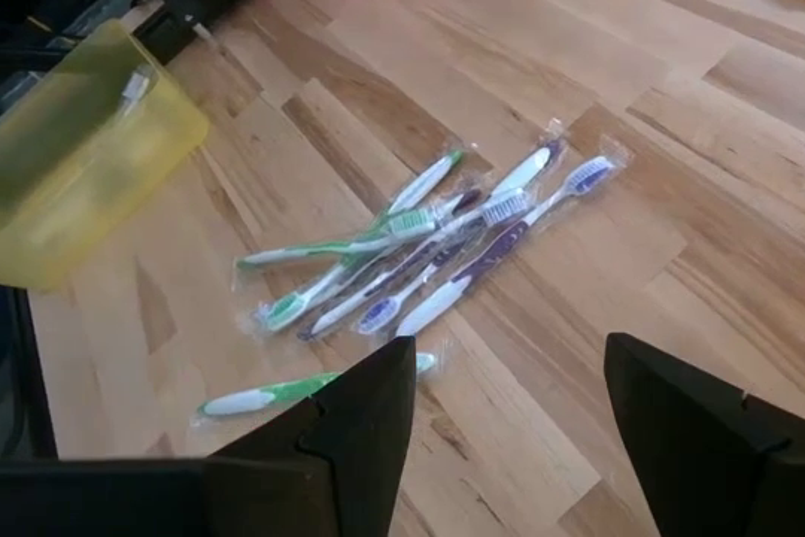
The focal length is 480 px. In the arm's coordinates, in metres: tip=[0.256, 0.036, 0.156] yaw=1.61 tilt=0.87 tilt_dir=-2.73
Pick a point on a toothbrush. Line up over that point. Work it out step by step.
Toothbrush: at (594, 170)
Going straight down, the gripper lands at: (622, 428)
Offset right in the picture ≈ 0.003 m
Offset up in the picture ≈ 0.157 m
Picture right, in the arm's axes = (cos(yaw), sin(yaw)) = (cos(1.61), sin(1.61)) = (-0.039, 0.999)
Picture up, in the arm's axes = (-sin(yaw), cos(yaw)) = (-0.999, -0.039)
Move = offset right * picture right + offset up * picture up = 0.003 * (-0.039, 0.999) + 0.157 * (-0.999, -0.039) = (-0.157, -0.003) m
Goal = tip + move = (0.256, 0.036) + (-0.157, -0.003) = (0.099, 0.033) m
Distance to move = sqrt((-0.157)^2 + (-0.003)^2) = 0.157 m
Lined up to begin with (within 0.02 m)? 0.157 >= 0.02, so no
